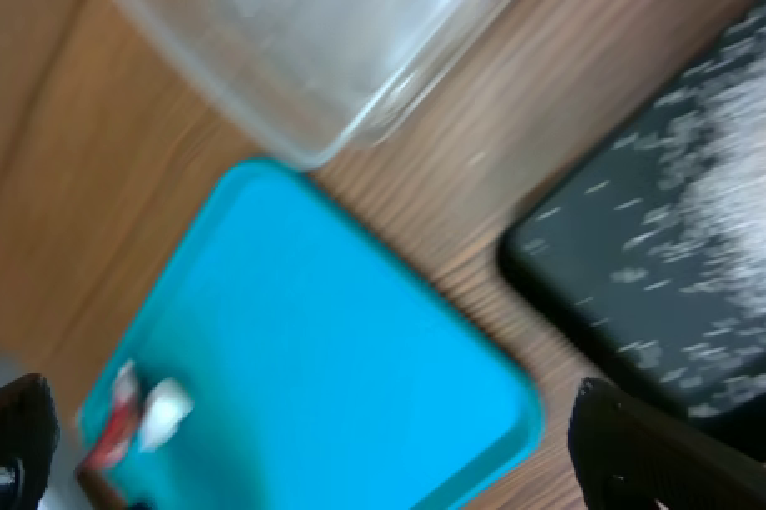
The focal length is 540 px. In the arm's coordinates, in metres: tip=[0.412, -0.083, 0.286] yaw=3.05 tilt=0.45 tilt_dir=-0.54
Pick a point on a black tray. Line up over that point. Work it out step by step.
Black tray: pixel (760, 394)
Going straight down, the gripper lands at: (489, 163)
Gap right in the picture: about 0.166 m
Gap up in the picture: about -0.124 m
Picture right, in the arm's axes = (cos(yaw), sin(yaw)) = (cos(3.05), sin(3.05)) = (-0.996, 0.091)
Picture up, in the arm's axes = (-sin(yaw), cos(yaw)) = (-0.091, -0.996)
Move = gap right * picture right + gap up * picture up = 0.166 * (-0.996, 0.091) + (-0.124) * (-0.091, -0.996) = (-0.154, 0.139) m
New position = tip + move = (0.412, -0.083) + (-0.154, 0.139) = (0.258, 0.056) m
Length of the move = sqrt((-0.154)^2 + 0.139^2) = 0.207 m
Lined up before the move (within 0.02 m)? 0.207 >= 0.02, so no
